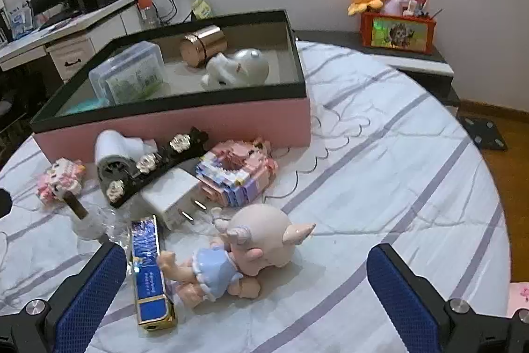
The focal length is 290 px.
distance the white charger at (173, 197) to the doll at (259, 237) (mm): 75
the white charger at (173, 197) grip opening (mm): 39
